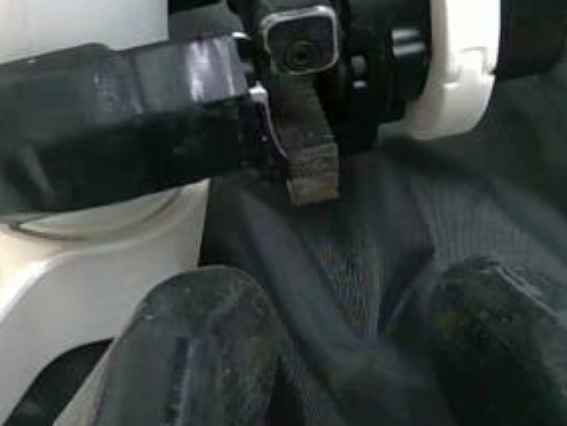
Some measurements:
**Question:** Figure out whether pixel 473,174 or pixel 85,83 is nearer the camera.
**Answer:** pixel 85,83

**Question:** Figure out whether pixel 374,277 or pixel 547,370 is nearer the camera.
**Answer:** pixel 547,370

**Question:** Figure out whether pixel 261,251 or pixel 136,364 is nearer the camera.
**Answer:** pixel 136,364

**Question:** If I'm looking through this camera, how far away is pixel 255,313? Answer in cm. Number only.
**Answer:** 8.9

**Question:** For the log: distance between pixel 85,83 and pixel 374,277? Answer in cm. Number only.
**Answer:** 11.7

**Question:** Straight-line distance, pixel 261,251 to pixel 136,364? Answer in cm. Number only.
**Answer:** 14.9

